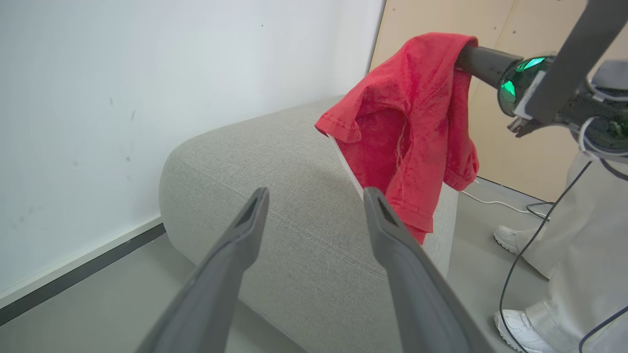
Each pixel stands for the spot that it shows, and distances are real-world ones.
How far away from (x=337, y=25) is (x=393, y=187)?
40.81 inches

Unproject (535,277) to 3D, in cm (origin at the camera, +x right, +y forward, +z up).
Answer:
(79.4, 82.6, -33.5)

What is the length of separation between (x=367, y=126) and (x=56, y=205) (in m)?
0.595

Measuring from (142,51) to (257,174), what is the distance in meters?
0.356

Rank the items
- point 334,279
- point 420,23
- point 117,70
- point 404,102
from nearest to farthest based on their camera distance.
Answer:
point 404,102 < point 334,279 < point 117,70 < point 420,23

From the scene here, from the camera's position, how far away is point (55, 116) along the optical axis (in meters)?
0.382

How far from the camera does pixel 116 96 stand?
0.451 m

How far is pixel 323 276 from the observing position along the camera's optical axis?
0.338m

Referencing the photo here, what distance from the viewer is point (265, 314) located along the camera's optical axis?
0.433m

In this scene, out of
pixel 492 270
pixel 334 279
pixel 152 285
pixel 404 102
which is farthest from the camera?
pixel 492 270

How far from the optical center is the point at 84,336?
426mm

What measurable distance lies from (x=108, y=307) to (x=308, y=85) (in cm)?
96.8

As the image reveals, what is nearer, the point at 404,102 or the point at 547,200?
the point at 404,102

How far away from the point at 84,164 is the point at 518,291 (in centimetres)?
125.0

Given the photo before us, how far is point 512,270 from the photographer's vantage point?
84.3cm

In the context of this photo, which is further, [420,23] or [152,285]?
[420,23]

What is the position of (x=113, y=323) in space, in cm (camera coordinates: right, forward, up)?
(-41.8, 45.8, -28.4)

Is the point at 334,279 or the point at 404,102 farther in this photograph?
the point at 334,279

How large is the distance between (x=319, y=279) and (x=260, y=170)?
20.9 centimetres

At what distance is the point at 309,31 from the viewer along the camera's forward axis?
867 mm

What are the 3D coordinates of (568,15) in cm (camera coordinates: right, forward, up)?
(113.9, 98.2, 77.4)

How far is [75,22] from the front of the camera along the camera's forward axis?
1.166 ft

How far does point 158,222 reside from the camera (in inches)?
24.96
